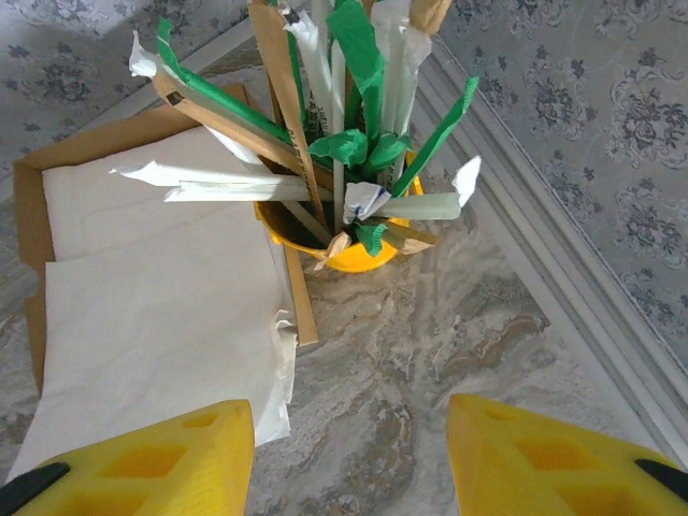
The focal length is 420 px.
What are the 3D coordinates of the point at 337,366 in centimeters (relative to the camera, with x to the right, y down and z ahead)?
(-0.7, 8.8, 34.5)

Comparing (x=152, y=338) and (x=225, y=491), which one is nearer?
(x=225, y=491)

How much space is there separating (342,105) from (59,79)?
33.5 centimetres

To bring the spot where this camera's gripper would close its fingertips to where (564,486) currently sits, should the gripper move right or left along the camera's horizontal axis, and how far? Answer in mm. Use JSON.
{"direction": "right", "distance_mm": 29}

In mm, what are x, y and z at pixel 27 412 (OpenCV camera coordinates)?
(-292, 141, 381)

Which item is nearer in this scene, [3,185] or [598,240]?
[598,240]

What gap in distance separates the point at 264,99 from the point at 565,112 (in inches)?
10.06

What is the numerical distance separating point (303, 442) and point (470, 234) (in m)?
0.217

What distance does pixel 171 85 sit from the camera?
0.598 feet

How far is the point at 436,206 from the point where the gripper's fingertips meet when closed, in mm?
101

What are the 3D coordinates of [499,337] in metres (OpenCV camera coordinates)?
(0.121, 0.062, 0.329)

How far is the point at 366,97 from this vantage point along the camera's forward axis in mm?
158

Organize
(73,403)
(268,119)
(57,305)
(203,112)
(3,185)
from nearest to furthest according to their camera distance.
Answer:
(203,112)
(268,119)
(73,403)
(57,305)
(3,185)

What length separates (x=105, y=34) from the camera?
36.5cm

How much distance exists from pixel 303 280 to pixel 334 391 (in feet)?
0.311

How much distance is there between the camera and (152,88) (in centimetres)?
42.8

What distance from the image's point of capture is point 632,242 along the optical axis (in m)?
0.322

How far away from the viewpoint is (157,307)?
0.339 m

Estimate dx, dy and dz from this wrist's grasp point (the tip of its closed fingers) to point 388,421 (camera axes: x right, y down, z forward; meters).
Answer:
(0.033, 0.094, 0.239)

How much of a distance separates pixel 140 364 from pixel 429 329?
228 mm

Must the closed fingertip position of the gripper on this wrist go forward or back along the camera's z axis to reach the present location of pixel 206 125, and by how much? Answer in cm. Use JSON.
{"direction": "forward", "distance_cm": 11.1}

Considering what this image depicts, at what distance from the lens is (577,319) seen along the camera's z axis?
0.334m

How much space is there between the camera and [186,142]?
14.32 inches

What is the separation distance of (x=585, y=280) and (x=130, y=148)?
41.0cm

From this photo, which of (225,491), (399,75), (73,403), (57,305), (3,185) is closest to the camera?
(225,491)

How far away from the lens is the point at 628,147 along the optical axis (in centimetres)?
27.0

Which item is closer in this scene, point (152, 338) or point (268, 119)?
point (268, 119)
